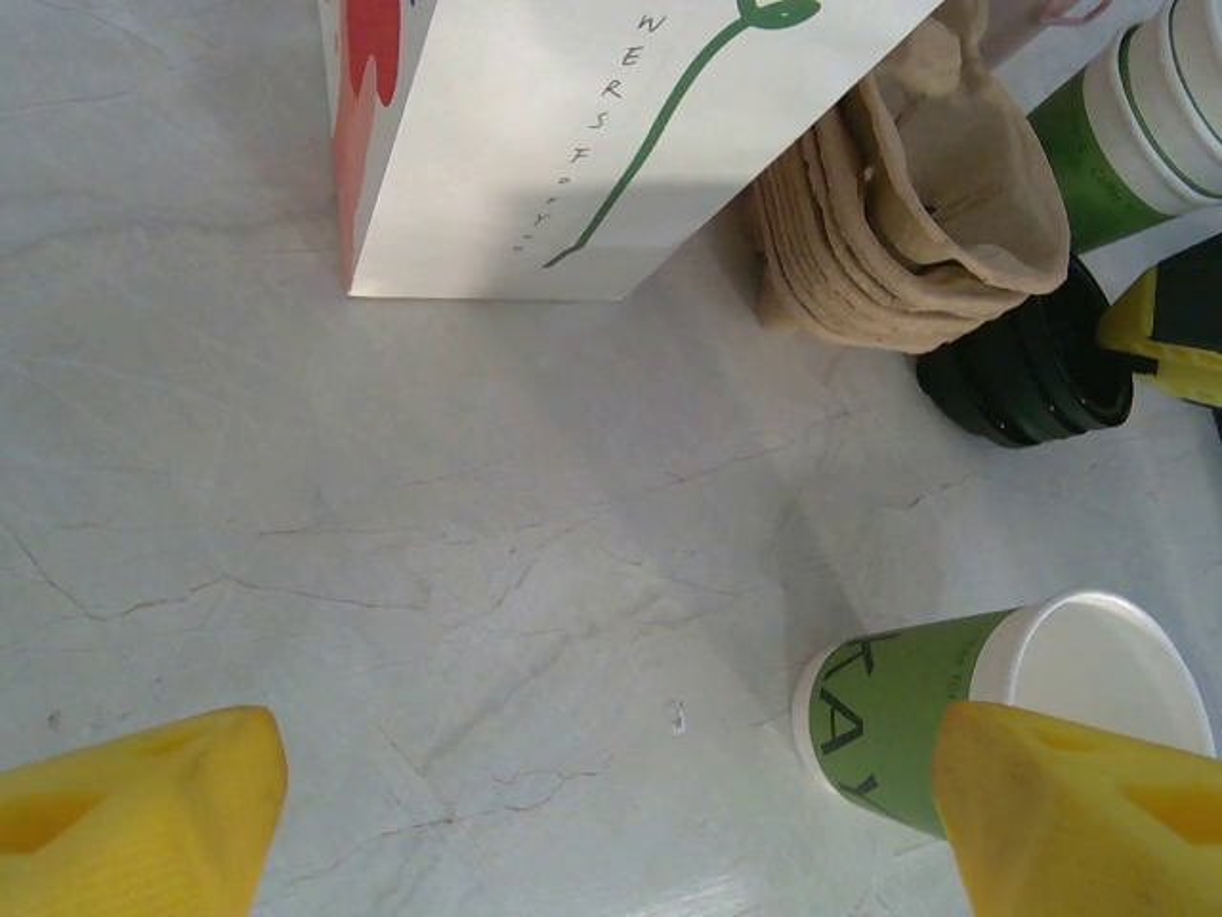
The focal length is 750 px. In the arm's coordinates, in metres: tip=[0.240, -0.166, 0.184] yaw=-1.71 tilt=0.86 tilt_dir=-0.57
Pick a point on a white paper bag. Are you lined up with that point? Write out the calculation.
White paper bag: pixel (575, 134)
Going straight down, the gripper lands at: (377, 716)
Error right in the picture ≈ 0.019 m
Error up in the picture ≈ 0.142 m
Picture right, in the arm's axes = (cos(yaw), sin(yaw)) = (cos(-1.71), sin(-1.71)) = (-0.139, -0.990)
Picture up, in the arm's axes = (-sin(yaw), cos(yaw)) = (0.990, -0.139)
Move = error right × picture right + error up × picture up = 0.019 × (-0.139, -0.990) + 0.142 × (0.990, -0.139) = (0.138, -0.039) m
Goal = tip + move = (0.240, -0.166) + (0.138, -0.039) = (0.378, -0.205) m
Length of the move = √(0.138² + (-0.039)²) = 0.143 m
Lined up (within 0.02 m)? 0.143 ≥ 0.02, so no
